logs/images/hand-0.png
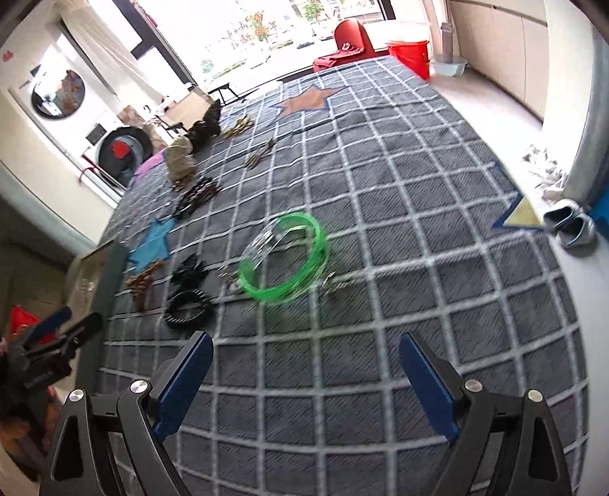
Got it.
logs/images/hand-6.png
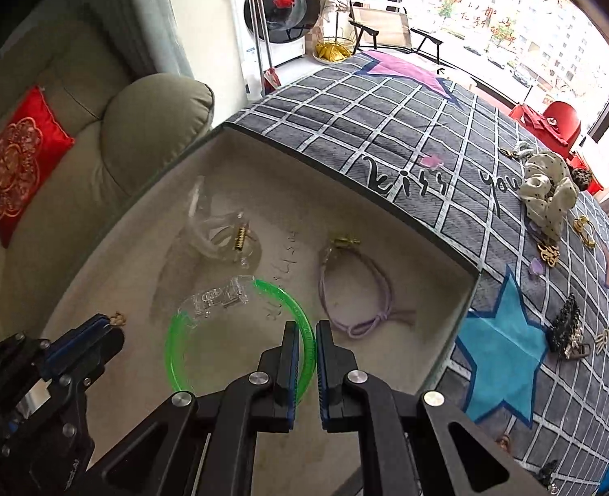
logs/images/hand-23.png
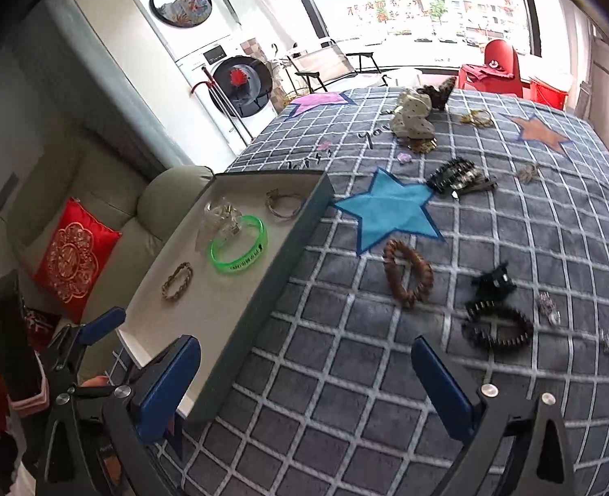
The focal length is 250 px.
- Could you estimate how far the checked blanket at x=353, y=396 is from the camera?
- 16.4 centimetres
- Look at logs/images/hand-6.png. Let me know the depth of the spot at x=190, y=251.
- 15.8 centimetres
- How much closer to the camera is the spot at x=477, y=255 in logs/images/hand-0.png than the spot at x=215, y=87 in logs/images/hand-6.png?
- 69.5 centimetres
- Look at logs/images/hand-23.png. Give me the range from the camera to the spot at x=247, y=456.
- 15.4 centimetres
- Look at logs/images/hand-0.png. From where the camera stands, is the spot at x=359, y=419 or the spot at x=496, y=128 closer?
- The spot at x=359, y=419
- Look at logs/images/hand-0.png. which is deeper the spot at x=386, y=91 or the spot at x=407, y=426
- The spot at x=386, y=91
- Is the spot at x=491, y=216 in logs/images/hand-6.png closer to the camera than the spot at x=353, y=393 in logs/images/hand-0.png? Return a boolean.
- False
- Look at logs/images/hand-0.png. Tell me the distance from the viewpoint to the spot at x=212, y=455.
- 13.3 centimetres
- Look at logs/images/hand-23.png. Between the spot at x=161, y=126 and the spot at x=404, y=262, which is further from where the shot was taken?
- The spot at x=161, y=126
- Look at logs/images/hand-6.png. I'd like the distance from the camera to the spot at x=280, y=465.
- 10.0 centimetres
